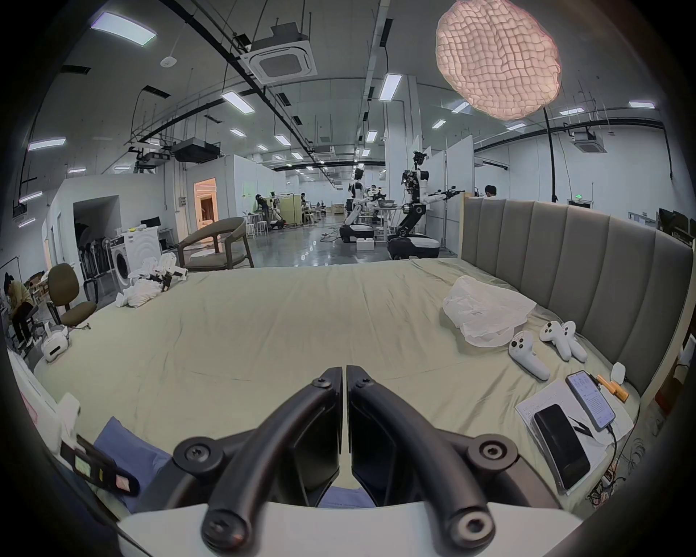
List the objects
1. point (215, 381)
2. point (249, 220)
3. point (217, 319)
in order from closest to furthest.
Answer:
point (215, 381) < point (217, 319) < point (249, 220)

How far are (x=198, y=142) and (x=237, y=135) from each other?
5.324 ft

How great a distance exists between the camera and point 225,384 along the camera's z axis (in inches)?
12.54

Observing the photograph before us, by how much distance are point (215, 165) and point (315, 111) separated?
4.003 metres

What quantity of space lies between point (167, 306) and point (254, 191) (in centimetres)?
727.8

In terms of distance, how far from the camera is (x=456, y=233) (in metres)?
2.859

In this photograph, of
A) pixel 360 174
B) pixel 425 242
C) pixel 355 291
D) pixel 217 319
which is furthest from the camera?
pixel 360 174

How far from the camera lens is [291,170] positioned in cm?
686.8

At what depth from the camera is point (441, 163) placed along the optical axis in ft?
9.836

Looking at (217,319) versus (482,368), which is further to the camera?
(217,319)

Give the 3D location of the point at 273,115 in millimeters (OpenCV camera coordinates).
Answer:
(-2514, -5438, 5160)

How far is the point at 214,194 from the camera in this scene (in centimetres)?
597.8

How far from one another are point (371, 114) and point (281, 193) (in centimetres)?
427.8

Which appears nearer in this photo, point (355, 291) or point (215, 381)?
point (215, 381)

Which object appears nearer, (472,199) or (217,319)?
(217,319)

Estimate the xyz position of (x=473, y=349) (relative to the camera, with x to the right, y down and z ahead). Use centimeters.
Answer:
(28.4, 16.0, 39.5)

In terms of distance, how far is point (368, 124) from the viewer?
5.693 metres

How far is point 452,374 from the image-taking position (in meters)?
0.338

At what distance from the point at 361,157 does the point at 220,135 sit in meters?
5.334

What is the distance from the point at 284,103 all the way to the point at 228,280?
7379 mm

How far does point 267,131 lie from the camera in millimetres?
5943

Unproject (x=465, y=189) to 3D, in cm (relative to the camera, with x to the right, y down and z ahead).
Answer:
(160.9, -122.5, 237.0)

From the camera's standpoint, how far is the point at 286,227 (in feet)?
23.234
